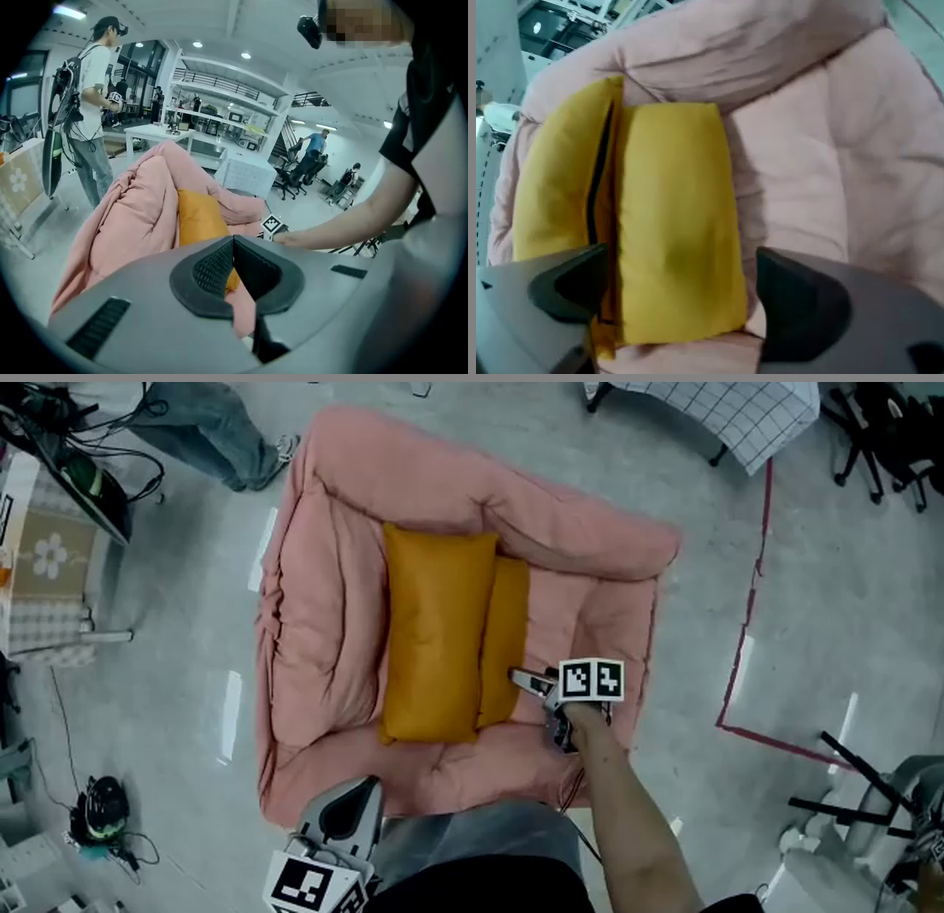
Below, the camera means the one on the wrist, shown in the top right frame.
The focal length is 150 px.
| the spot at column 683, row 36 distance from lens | 6.2in |
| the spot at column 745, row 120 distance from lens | 10.0in |
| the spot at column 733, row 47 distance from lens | 6.1in |
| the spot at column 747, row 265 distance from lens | 9.5in |
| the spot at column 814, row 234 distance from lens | 7.7in |
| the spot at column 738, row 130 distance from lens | 10.4in |
